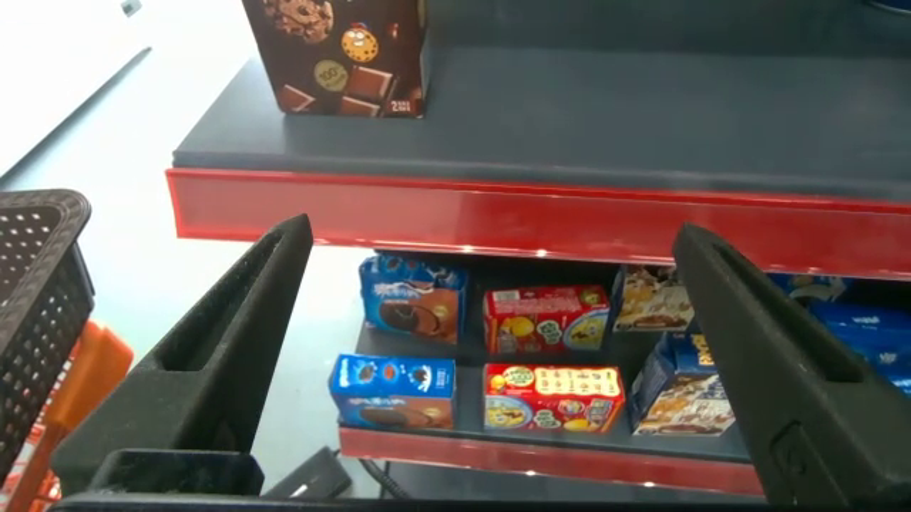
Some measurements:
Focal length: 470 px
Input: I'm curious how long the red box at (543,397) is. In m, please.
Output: 0.145
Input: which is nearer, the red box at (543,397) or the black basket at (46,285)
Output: black basket
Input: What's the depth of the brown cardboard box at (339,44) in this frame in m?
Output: 0.243
